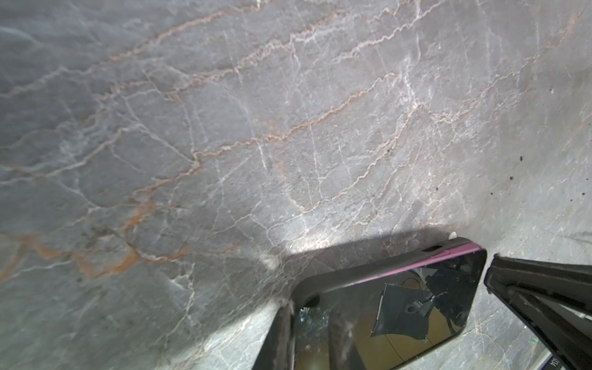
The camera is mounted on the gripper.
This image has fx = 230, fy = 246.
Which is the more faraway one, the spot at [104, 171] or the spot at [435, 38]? spot at [435, 38]
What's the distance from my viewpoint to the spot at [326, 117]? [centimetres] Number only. 10.7
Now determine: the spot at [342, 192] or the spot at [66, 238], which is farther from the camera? spot at [342, 192]
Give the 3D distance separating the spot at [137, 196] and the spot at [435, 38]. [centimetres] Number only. 16.5
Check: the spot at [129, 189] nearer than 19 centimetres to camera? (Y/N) Y
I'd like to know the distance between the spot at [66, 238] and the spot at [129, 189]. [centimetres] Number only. 2.2
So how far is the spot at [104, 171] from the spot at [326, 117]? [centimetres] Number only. 8.7
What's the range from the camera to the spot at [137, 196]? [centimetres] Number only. 8.3
